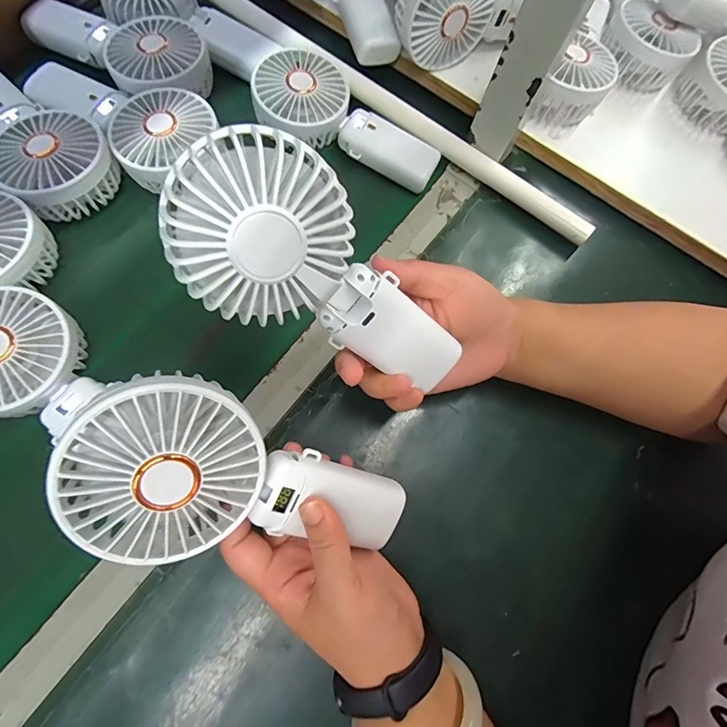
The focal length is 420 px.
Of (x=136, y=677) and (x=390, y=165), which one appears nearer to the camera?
(x=136, y=677)

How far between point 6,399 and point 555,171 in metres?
0.494

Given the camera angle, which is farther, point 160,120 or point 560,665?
point 160,120

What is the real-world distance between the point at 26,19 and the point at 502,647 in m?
0.665

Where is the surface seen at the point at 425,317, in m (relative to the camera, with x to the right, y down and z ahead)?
(0.037, -0.027, 0.247)

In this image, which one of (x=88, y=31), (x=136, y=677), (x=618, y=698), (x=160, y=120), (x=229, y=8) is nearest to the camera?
(x=136, y=677)

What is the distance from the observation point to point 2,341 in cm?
27.8

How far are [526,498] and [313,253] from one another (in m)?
0.253

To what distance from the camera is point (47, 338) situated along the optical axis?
28.5 centimetres

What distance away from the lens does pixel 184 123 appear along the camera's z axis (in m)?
0.347

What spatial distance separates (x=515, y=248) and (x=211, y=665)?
397 mm

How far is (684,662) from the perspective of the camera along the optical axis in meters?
0.220

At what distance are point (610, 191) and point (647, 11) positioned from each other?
0.632 feet

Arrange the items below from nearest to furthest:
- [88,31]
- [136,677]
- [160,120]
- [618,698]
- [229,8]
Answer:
[136,677] → [618,698] → [160,120] → [88,31] → [229,8]

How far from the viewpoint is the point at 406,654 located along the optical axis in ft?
0.736

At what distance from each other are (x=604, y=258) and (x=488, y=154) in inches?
5.82

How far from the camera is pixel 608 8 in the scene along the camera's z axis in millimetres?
442

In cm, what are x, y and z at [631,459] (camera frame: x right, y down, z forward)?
(21.9, 7.9, 34.2)

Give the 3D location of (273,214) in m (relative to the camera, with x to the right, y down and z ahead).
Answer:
(-0.038, -0.063, 0.177)

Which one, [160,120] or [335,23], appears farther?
[335,23]

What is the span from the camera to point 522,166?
1.356 ft

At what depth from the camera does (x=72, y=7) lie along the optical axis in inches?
15.23

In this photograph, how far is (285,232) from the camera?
0.183 meters
